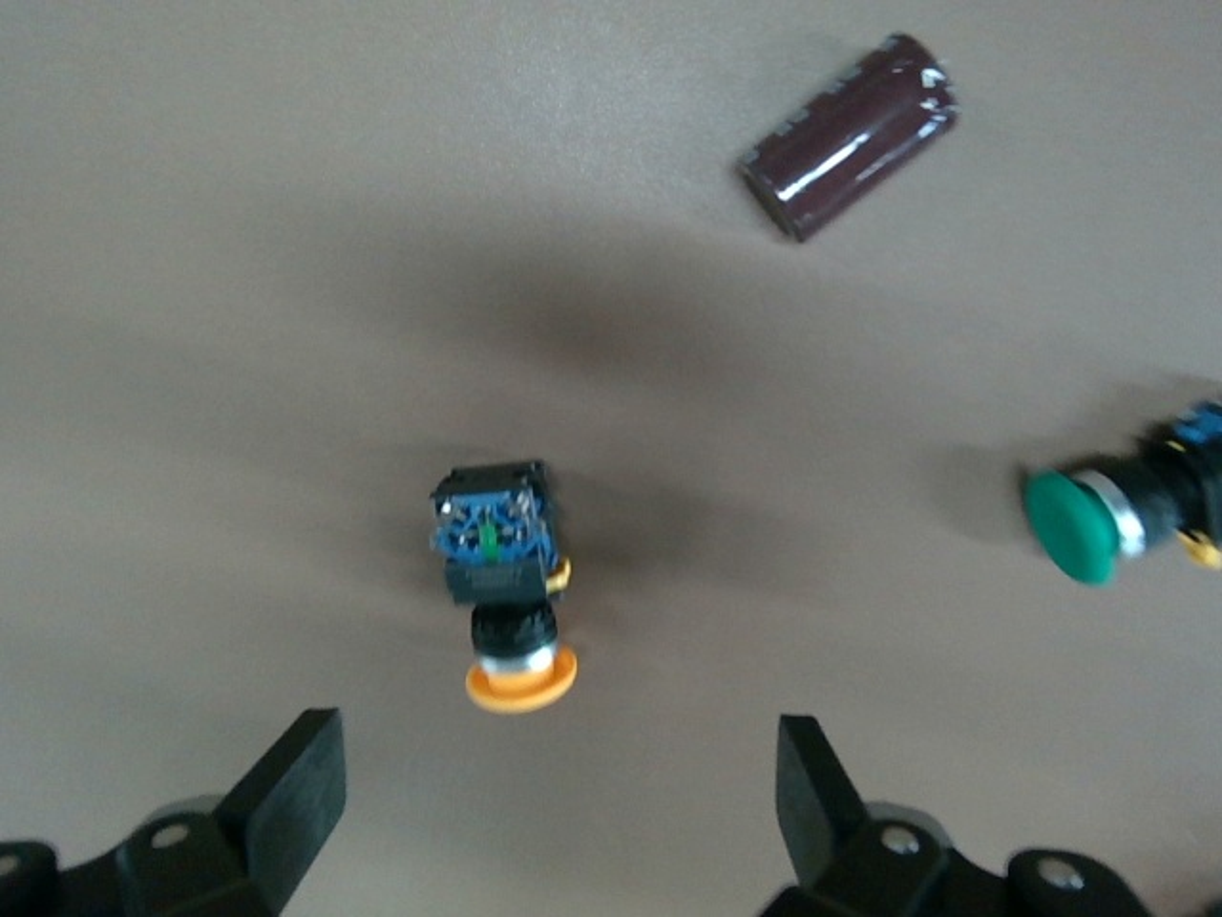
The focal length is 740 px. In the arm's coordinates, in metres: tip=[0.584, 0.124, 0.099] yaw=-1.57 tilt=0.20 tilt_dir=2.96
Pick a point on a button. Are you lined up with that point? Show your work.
Button: pixel (505, 593)
Spot straight below the gripper: (592, 540)
Offset right in the picture: about -0.027 m
Offset up in the picture: about -0.008 m
Picture right, in the arm's axes = (cos(yaw), sin(yaw)) = (cos(-1.57), sin(-1.57)) = (0.001, -1.000)
Picture up, in the arm's axes = (-sin(yaw), cos(yaw)) = (1.000, 0.001)
Move = offset right * picture right + offset up * picture up = -0.027 * (0.001, -1.000) + (-0.008) * (1.000, 0.001) = (-0.008, 0.027) m
Goal = tip + move = (0.584, 0.124) + (-0.008, 0.027) = (0.576, 0.151) m
Distance to move = sqrt((-0.008)^2 + 0.027^2) = 0.028 m
Lined up (within 0.02 m)? 0.028 >= 0.02, so no
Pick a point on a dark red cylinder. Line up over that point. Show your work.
Dark red cylinder: pixel (850, 136)
Spot straight below the gripper: (592, 540)
Offset right in the picture: about 0.072 m
Offset up in the picture: about 0.128 m
Picture right, in the arm's axes = (cos(yaw), sin(yaw)) = (cos(-1.57), sin(-1.57)) = (0.001, -1.000)
Picture up, in the arm's axes = (-sin(yaw), cos(yaw)) = (1.000, 0.001)
Move = offset right * picture right + offset up * picture up = 0.072 * (0.001, -1.000) + 0.128 * (1.000, 0.001) = (0.128, -0.072) m
Goal = tip + move = (0.584, 0.124) + (0.128, -0.072) = (0.712, 0.052) m
Distance to move = sqrt(0.128^2 + (-0.072)^2) = 0.147 m
Lined up already (within 0.02 m)? 0.147 >= 0.02, so no
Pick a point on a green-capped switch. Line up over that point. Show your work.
Green-capped switch: pixel (1100, 514)
Spot straight below the gripper: (592, 540)
Offset right in the picture: about 0.158 m
Offset up in the picture: about 0.021 m
Picture right, in the arm's axes = (cos(yaw), sin(yaw)) = (cos(-1.57), sin(-1.57)) = (0.001, -1.000)
Picture up, in the arm's axes = (-sin(yaw), cos(yaw)) = (1.000, 0.001)
Move = offset right * picture right + offset up * picture up = 0.158 * (0.001, -1.000) + 0.021 * (1.000, 0.001) = (0.021, -0.158) m
Goal = tip + move = (0.584, 0.124) + (0.021, -0.158) = (0.605, -0.034) m
Distance to move = sqrt(0.021^2 + (-0.158)^2) = 0.159 m
Lined up already (within 0.02 m)? 0.159 >= 0.02, so no
